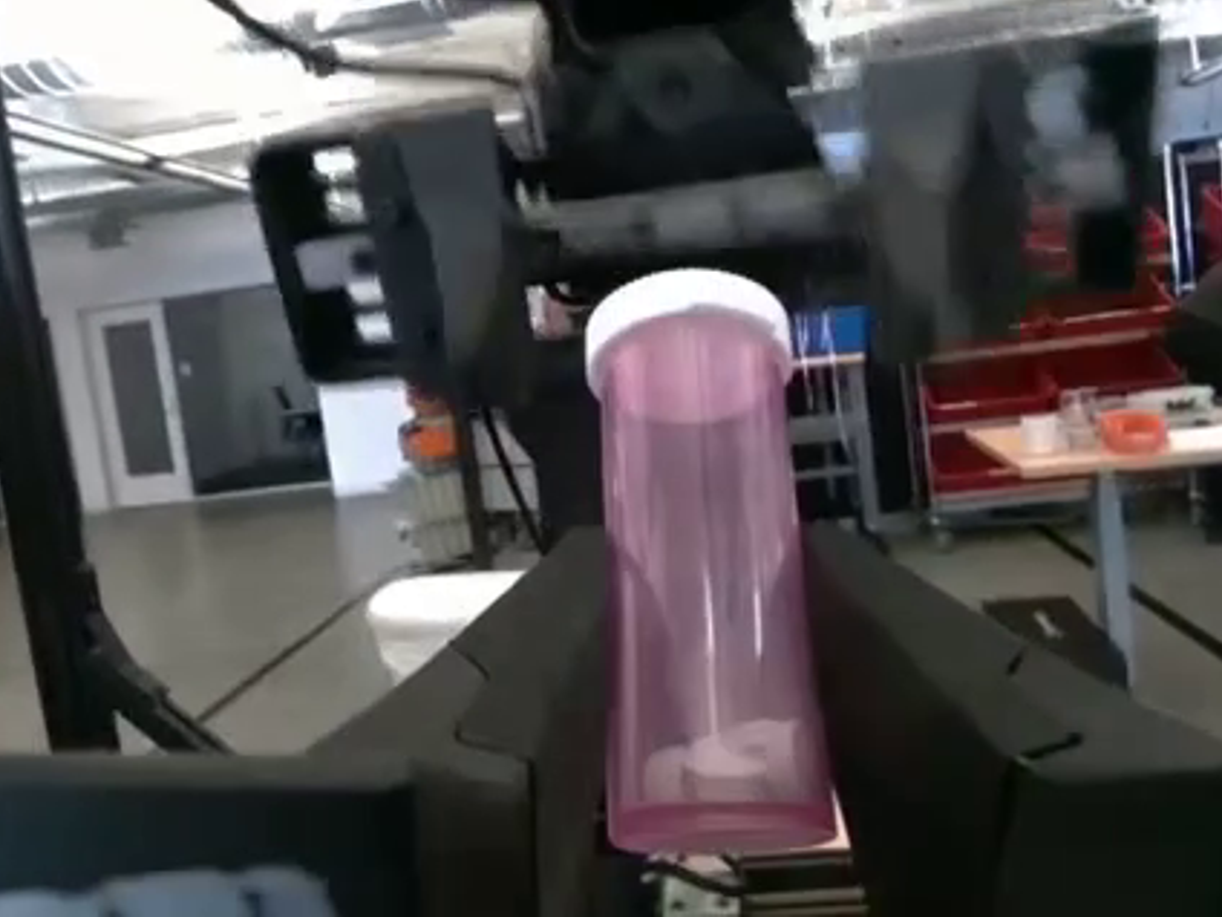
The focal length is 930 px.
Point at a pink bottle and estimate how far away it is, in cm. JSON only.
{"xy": [716, 774], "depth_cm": 9.1}
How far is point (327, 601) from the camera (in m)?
4.41
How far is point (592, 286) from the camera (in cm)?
20.1
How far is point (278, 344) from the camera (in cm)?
562.7
